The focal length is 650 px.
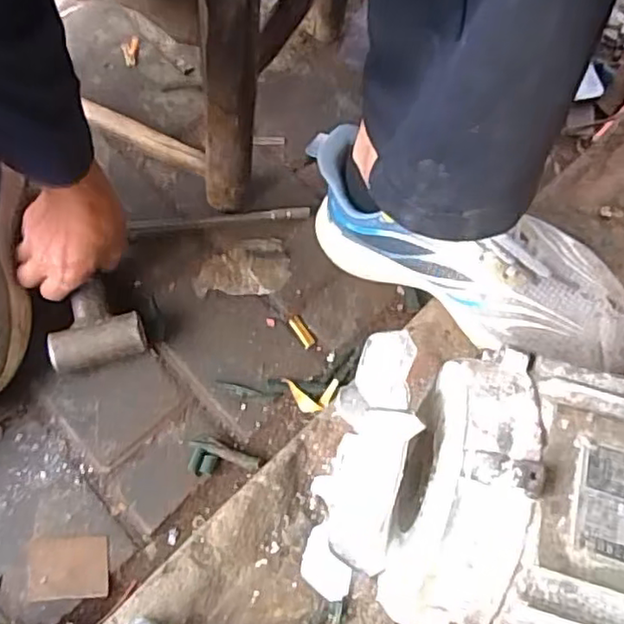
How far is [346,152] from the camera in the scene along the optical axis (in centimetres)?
51.9

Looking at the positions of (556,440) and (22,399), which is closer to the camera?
(556,440)

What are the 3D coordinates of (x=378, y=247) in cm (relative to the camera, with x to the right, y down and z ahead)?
(4.7, -5.0, 51.4)

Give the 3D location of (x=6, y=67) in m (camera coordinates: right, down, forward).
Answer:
(-0.180, -0.143, 0.358)

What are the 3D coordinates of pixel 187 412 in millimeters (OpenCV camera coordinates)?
(-128, 100, 634)

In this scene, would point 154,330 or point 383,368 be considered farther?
point 154,330

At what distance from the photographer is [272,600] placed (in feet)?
1.357

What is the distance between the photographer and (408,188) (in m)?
0.354

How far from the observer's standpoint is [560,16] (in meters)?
0.272

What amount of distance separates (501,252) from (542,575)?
0.237 meters

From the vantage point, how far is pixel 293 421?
640 mm

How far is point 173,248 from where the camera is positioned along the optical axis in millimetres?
692

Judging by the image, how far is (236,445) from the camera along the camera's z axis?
2.042ft

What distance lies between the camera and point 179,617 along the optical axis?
40.0cm

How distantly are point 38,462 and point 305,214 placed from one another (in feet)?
1.245

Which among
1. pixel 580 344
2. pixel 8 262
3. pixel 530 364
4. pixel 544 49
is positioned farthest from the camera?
pixel 8 262

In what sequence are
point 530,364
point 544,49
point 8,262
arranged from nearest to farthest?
1. point 544,49
2. point 530,364
3. point 8,262

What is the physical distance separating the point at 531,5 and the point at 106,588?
54.7 cm

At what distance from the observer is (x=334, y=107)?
0.782 meters

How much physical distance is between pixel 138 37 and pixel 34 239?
356mm

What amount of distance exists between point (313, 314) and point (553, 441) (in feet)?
1.300

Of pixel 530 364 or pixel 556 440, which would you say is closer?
pixel 556 440

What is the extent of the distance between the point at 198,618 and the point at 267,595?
1.82 inches
